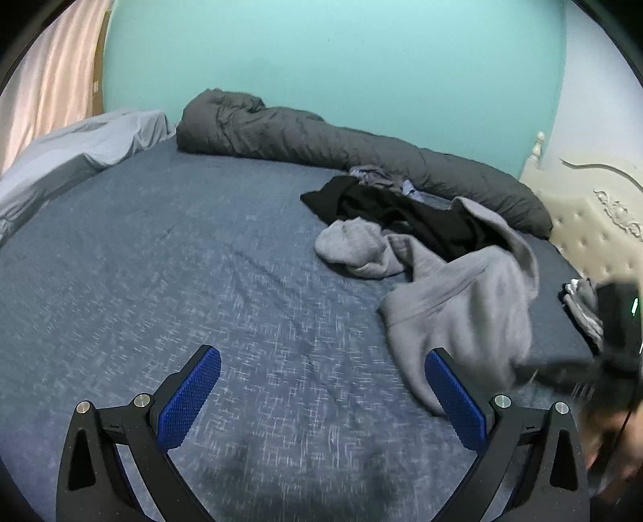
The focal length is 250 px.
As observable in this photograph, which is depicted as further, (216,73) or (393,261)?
(216,73)

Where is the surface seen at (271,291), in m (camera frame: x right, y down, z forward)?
(-0.072, 0.024, 0.342)

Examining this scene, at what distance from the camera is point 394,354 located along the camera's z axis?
12.05 inches

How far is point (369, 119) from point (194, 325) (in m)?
1.162

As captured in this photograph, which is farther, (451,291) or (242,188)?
(242,188)

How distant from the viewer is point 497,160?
41.62 inches

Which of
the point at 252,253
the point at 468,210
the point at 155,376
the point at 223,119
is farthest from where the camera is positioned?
the point at 223,119

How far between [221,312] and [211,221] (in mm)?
235

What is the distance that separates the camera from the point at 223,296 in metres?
0.314

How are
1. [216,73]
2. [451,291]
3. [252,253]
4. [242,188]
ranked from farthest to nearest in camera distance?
[216,73], [242,188], [252,253], [451,291]

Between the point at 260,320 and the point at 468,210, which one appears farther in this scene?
the point at 468,210

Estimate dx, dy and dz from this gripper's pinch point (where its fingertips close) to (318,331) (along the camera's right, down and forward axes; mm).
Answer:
(-6, 39, 181)

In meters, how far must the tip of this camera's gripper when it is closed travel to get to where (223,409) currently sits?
0.161

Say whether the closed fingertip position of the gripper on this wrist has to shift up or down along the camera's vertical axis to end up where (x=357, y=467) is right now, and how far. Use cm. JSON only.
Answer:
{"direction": "down", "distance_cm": 15.7}

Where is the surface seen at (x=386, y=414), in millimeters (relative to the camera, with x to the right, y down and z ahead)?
(72, 160, 244)

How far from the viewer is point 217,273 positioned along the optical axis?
34.3cm

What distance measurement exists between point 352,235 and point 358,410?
0.866 ft

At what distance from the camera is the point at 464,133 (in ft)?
3.294

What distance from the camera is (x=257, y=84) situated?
2.975ft

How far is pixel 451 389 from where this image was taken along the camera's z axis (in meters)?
0.081

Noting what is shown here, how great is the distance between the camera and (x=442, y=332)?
0.899 feet

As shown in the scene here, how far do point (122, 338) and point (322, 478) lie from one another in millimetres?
268

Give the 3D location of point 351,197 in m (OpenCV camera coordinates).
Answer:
(0.063, -0.169, 0.527)

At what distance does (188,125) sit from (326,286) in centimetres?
78.9

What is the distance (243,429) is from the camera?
0.652 ft

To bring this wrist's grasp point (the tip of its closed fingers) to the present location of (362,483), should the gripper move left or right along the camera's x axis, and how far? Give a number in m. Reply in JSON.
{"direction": "right", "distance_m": 0.039}

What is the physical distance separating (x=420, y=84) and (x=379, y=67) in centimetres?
21.4
